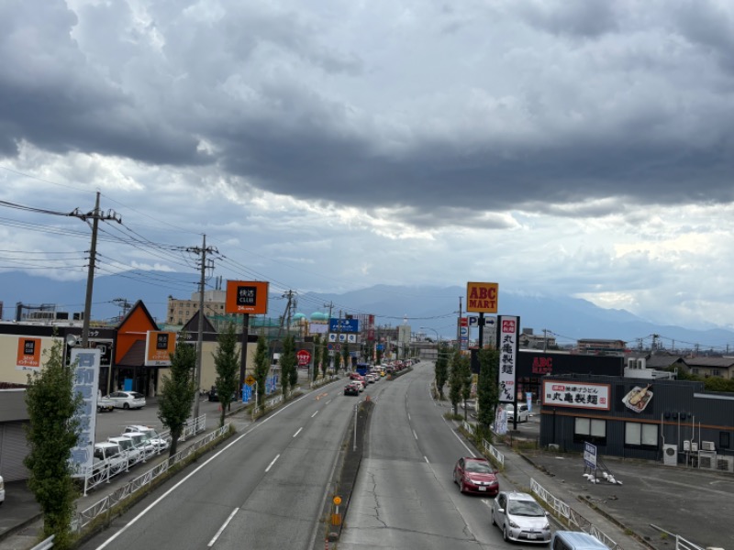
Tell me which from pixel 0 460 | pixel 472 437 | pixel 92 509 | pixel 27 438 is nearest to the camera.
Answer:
pixel 27 438

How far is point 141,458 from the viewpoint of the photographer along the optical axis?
113 ft

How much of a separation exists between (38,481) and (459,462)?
68.0 feet

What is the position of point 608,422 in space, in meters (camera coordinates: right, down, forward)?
(18.50, 11.27, 48.28)

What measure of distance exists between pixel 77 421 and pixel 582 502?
23446 millimetres

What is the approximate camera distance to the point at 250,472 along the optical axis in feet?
109

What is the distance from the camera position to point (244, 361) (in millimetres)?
74562

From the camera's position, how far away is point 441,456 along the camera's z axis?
4306 centimetres

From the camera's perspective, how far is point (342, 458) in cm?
3878

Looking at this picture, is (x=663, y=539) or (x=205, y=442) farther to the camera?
(x=205, y=442)

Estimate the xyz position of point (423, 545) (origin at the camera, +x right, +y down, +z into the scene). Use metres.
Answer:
(1.95, 9.39, 21.86)

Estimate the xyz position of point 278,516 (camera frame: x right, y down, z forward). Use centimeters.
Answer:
(-352, 960, 2506)

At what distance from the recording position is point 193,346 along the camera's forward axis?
39.1 m

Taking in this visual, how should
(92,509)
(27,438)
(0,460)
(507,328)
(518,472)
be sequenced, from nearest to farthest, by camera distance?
(27,438), (92,509), (0,460), (518,472), (507,328)

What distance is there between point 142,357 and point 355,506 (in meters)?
47.8

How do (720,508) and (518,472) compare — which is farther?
(518,472)

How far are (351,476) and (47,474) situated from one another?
17031 millimetres

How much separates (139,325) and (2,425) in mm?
43165

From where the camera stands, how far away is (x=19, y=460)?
1153 inches

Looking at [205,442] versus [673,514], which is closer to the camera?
[673,514]

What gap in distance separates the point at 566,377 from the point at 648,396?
630 cm

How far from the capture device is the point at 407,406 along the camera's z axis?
75.6 metres

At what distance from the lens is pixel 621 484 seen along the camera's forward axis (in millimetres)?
37000
